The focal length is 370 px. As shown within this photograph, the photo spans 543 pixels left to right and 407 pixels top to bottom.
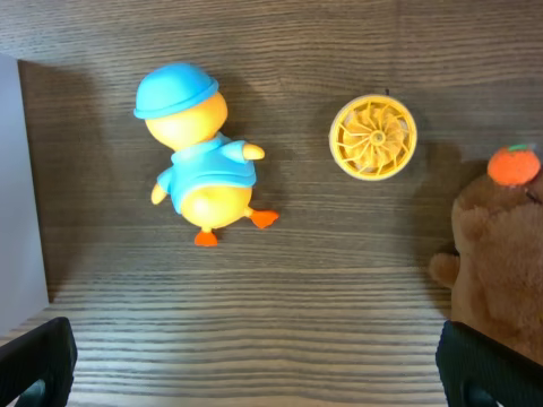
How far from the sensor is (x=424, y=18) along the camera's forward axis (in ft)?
0.769

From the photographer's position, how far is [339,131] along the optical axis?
228 millimetres

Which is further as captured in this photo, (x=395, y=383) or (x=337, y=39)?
(x=395, y=383)

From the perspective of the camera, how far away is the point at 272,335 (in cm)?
27.4

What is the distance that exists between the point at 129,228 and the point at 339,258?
15.6 centimetres

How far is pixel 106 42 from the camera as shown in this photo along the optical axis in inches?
9.90

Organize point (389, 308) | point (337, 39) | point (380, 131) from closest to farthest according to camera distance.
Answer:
1. point (380, 131)
2. point (337, 39)
3. point (389, 308)

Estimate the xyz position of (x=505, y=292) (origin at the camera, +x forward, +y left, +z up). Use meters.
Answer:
(0.191, -0.120, -0.046)

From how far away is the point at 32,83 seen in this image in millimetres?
260

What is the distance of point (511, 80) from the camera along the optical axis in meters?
0.236

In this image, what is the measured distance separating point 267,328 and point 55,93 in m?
0.232

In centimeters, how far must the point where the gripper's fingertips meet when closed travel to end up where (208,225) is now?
13.7

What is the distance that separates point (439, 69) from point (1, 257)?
311 mm

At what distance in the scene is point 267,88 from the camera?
9.76 inches

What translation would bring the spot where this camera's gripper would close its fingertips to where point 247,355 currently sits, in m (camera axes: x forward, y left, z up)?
(0.183, 0.015, -0.081)

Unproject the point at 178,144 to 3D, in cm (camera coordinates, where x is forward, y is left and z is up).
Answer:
(22.3, 5.7, 3.6)

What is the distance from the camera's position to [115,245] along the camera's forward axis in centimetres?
27.3

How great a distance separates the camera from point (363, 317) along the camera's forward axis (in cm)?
26.7

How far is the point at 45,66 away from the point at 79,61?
0.027 m

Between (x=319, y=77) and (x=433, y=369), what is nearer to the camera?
(x=319, y=77)

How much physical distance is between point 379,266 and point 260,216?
9.2 centimetres

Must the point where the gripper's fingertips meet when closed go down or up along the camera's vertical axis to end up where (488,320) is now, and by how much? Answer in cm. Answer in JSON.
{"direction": "down", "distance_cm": 2.9}

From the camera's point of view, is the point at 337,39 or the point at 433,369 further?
the point at 433,369

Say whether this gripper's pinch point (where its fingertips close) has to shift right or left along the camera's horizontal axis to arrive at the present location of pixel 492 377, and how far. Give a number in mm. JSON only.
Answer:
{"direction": "right", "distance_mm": 48}

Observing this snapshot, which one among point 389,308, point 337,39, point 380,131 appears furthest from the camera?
point 389,308

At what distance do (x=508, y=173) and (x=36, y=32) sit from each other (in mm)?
319

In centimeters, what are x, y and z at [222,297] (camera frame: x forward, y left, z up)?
(27.3, 3.7, -7.0)
